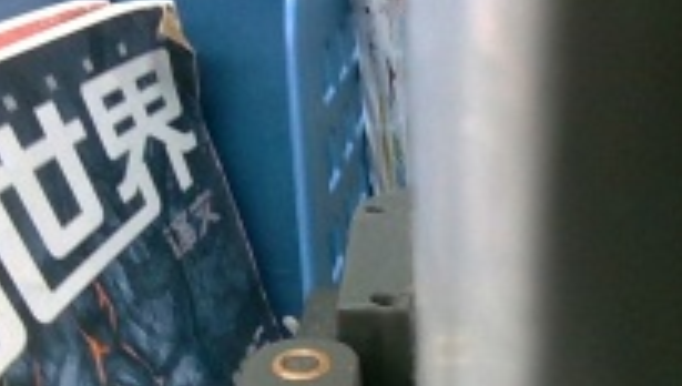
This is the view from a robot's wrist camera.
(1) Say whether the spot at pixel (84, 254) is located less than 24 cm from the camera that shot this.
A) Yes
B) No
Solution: A
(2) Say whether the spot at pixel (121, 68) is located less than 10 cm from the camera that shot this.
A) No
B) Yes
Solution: A
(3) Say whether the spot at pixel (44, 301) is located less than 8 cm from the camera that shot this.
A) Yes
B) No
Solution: B
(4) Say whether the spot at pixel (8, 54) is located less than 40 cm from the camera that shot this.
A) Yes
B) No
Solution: A
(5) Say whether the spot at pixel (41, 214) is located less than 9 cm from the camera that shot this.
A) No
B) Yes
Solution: A
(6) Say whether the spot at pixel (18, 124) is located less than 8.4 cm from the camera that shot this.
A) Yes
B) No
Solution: B
